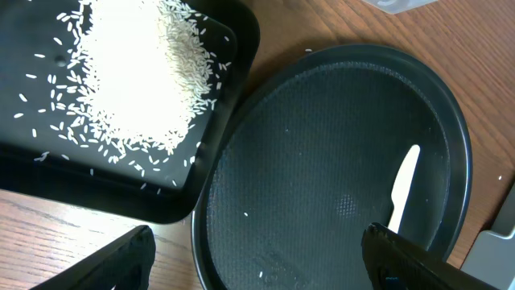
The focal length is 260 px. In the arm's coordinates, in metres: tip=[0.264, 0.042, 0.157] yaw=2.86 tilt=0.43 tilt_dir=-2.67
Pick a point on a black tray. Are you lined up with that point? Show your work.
Black tray: at (56, 180)
Going straight down, the gripper lands at: (204, 152)
Gap right in the image ≈ -0.119 m
Gap up in the image ≈ -0.016 m
Image right, in the arm's axes = (cos(yaw), sin(yaw)) = (cos(2.86), sin(2.86)) = (-0.961, 0.278)
Image up, in the arm's axes = (-sin(yaw), cos(yaw)) = (-0.278, -0.961)
Move = gap right × image right + gap up × image up = -0.119 × (-0.961, 0.278) + (-0.016) × (-0.278, -0.961) = (0.119, -0.018) m
New position = tip + move = (0.264, 0.042) + (0.119, -0.018) = (0.383, 0.024) m
Length of the move = √(0.119² + (-0.018)²) = 0.120 m
Lined up (within 0.02 m)? 0.120 ≥ 0.02, so no
